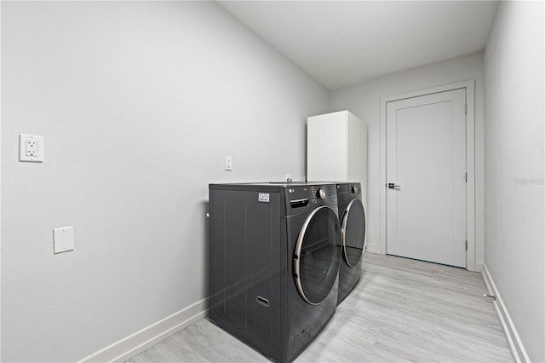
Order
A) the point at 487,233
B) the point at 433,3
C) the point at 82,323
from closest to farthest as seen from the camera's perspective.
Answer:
the point at 82,323 → the point at 433,3 → the point at 487,233

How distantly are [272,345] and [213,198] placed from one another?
0.92 m

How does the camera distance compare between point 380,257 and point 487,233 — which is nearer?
point 487,233

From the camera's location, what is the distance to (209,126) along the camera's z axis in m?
1.75

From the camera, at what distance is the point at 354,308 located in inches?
71.3

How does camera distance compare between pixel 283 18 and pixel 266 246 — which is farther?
pixel 283 18

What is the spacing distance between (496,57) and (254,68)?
1932mm

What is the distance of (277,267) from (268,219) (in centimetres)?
25

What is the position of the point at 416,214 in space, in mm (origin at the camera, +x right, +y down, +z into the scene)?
(1738, 395, 2904)

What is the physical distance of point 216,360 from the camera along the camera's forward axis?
129cm

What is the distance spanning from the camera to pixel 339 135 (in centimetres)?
268

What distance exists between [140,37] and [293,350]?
191cm

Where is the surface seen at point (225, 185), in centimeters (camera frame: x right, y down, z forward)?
(-30, 2, 152)

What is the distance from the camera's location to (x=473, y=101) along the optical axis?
101 inches

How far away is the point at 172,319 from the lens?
1515 mm

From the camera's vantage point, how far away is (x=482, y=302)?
6.13 feet

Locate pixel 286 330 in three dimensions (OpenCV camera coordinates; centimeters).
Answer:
(7, 76, 123)

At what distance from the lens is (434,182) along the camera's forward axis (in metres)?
2.79

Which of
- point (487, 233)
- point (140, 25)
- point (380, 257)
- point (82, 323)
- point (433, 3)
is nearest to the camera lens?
point (82, 323)

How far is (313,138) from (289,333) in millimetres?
2124

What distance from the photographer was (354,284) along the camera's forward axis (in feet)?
7.05

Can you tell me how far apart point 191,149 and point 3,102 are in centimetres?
85
